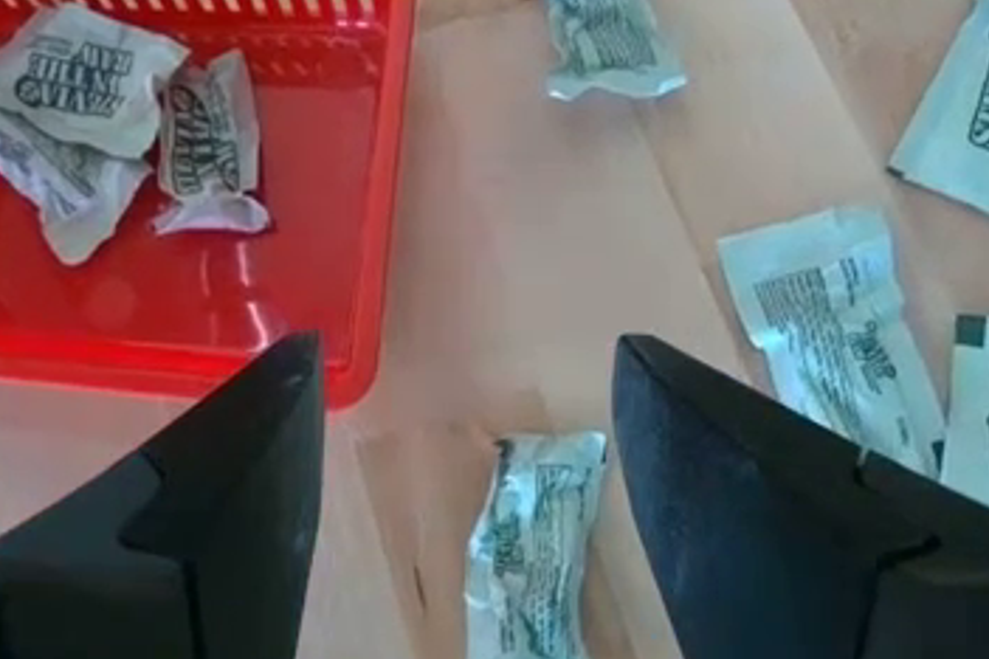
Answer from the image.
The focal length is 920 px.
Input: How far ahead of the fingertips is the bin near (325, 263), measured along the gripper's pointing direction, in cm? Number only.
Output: 10.2
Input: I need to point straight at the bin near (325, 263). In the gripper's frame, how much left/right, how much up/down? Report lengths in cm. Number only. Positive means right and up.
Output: (-2.5, -2.9)
